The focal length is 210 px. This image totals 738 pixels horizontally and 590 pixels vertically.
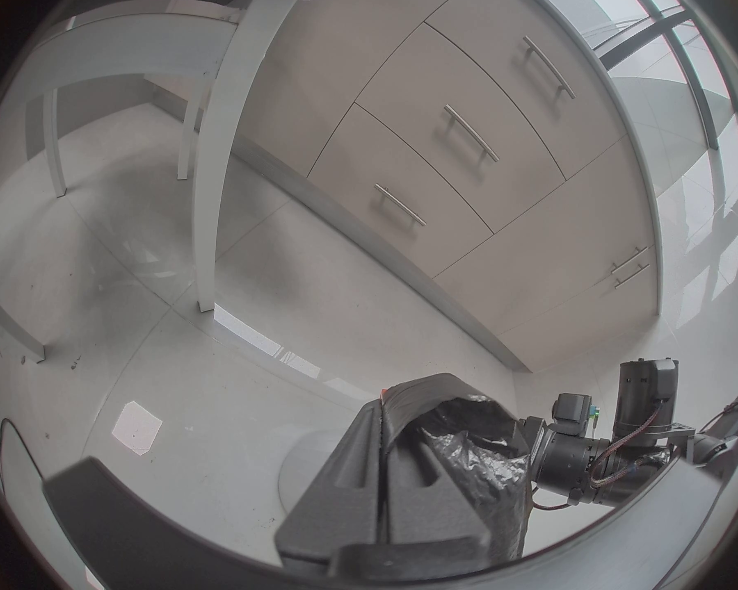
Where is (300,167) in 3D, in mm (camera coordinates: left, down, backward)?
(177, -324, -479)

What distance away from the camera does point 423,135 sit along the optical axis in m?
0.373

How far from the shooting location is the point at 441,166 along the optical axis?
40.7cm

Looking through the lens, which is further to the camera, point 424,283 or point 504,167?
point 424,283

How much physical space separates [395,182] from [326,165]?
0.564ft

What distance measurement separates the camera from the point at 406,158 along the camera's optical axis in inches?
16.36

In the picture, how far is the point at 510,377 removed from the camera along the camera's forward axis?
3.028ft

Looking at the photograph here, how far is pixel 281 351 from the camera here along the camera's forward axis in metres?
0.377

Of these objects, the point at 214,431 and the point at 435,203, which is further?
the point at 435,203

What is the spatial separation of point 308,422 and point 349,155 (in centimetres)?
56.2

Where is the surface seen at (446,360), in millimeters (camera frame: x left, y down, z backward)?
(-257, 217, -664)

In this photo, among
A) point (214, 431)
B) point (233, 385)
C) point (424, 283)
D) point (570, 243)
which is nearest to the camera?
point (214, 431)

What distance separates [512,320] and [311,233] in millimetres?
722

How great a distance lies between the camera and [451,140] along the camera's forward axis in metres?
0.364

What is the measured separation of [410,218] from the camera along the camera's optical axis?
513 mm

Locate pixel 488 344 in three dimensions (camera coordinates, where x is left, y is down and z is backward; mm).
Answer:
(-532, 220, -855)

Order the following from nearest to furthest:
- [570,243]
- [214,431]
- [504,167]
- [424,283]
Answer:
[214,431]
[504,167]
[570,243]
[424,283]

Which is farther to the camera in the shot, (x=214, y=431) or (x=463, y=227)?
(x=463, y=227)

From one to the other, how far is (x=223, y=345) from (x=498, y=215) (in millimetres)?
637

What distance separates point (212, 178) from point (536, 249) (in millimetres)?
666

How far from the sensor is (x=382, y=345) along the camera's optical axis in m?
0.532

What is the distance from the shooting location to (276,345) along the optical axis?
377mm

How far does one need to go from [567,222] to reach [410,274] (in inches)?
19.30
